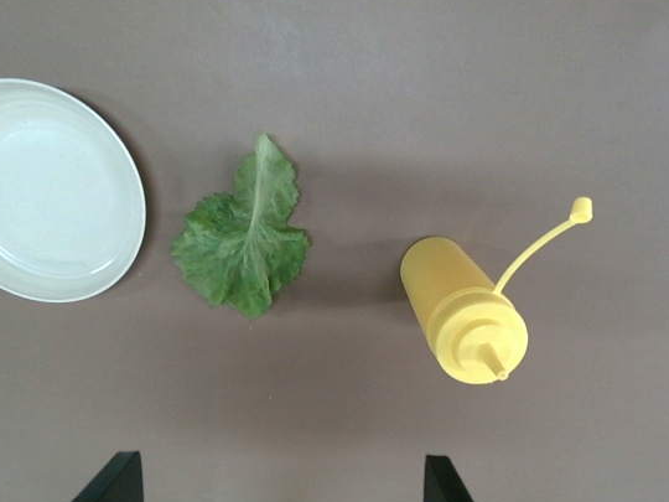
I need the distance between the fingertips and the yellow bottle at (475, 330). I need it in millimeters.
185 mm
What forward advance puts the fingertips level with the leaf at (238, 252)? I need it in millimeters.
297 mm
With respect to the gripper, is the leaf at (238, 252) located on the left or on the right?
left
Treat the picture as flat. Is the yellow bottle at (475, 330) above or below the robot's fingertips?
above
